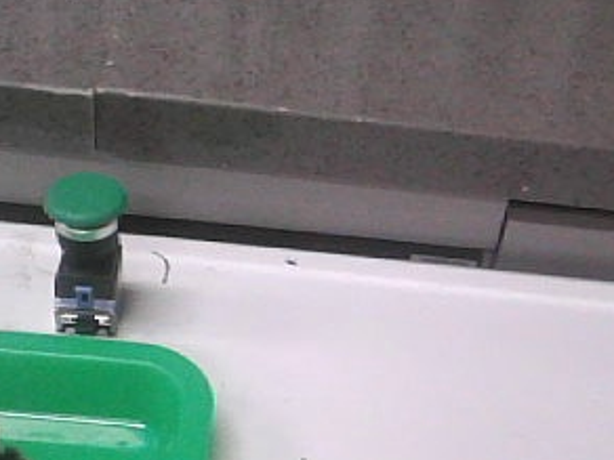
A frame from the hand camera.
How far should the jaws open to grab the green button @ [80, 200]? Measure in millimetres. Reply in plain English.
Around 36 millimetres across.
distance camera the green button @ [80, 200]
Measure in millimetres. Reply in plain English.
About 483 millimetres.
